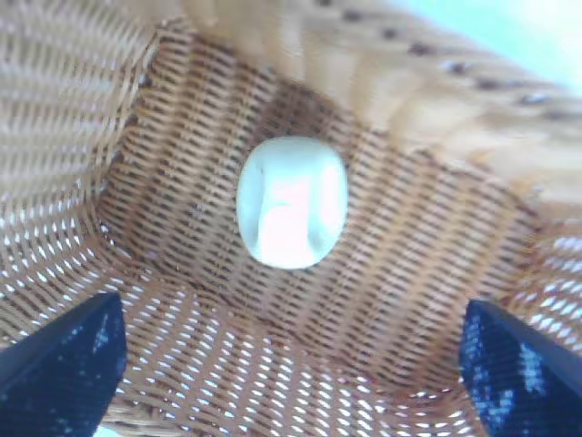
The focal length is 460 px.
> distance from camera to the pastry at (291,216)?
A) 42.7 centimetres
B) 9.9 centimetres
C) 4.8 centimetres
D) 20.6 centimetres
D)
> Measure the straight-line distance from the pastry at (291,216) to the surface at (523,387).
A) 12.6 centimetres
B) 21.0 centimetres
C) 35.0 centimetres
A)
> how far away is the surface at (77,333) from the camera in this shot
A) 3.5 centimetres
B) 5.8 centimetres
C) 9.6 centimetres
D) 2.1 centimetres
C)
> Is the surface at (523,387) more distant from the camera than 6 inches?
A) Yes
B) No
B)
